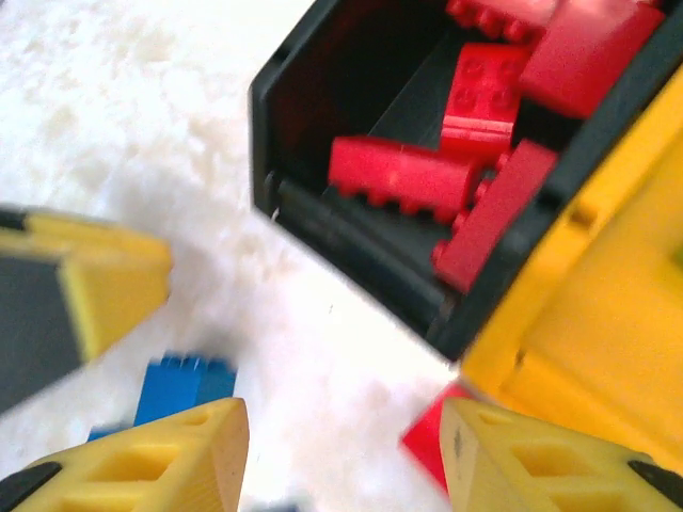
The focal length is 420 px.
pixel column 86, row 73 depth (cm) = 32.0
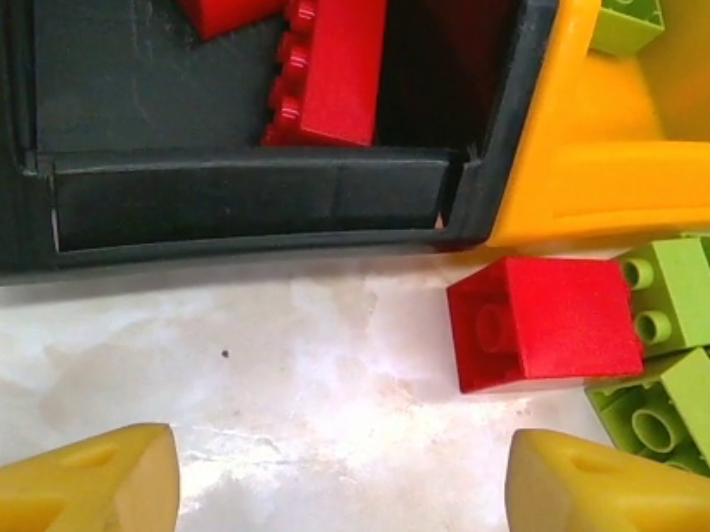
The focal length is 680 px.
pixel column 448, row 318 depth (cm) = 20.4
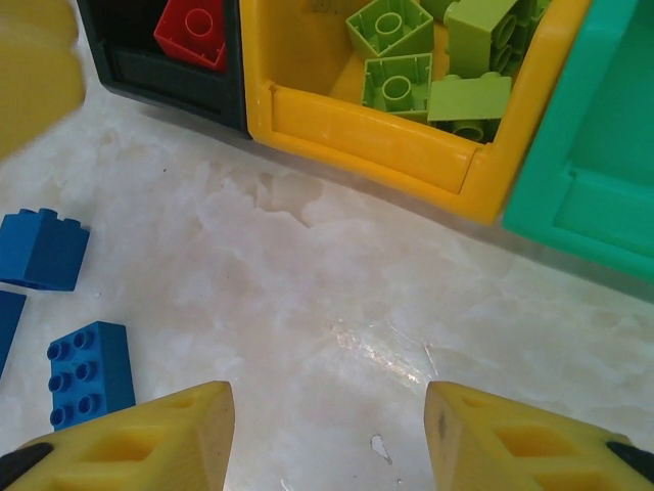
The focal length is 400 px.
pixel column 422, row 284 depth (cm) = 17.9
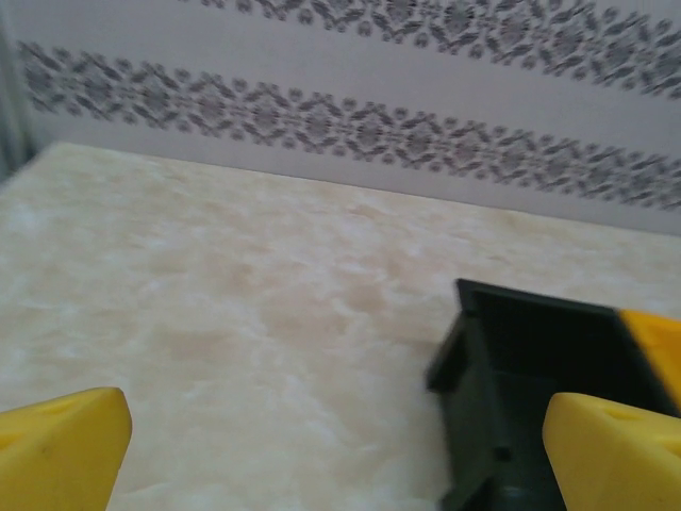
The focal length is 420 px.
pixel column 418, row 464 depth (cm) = 26.1
